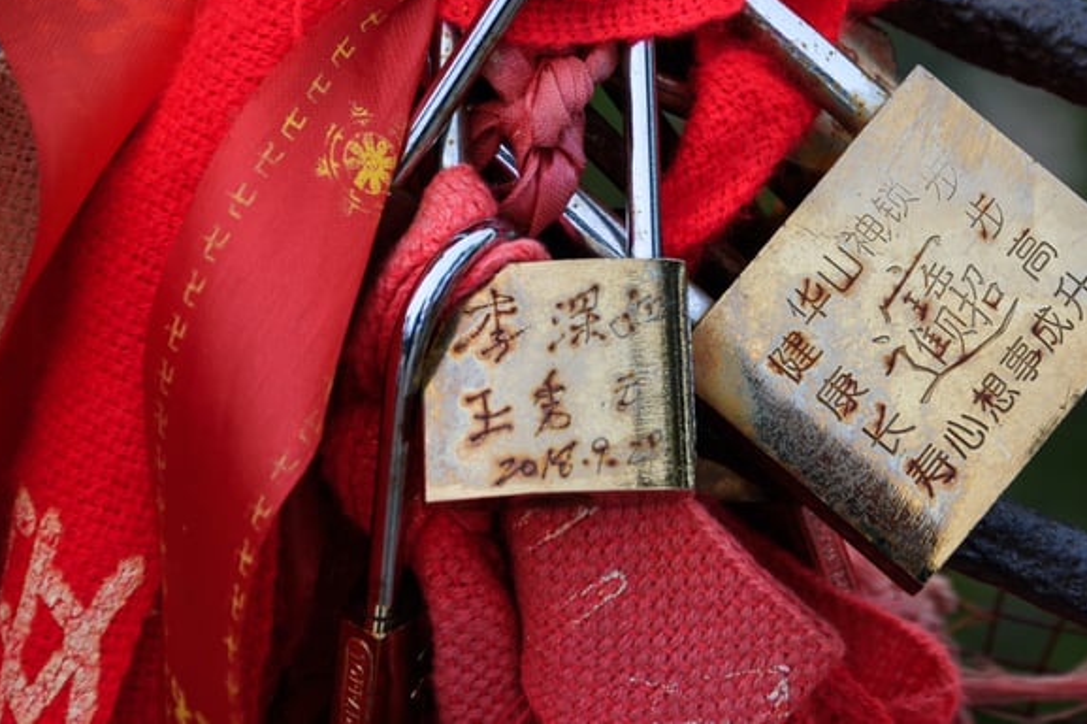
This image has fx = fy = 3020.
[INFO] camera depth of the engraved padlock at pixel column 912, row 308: 44.0 cm
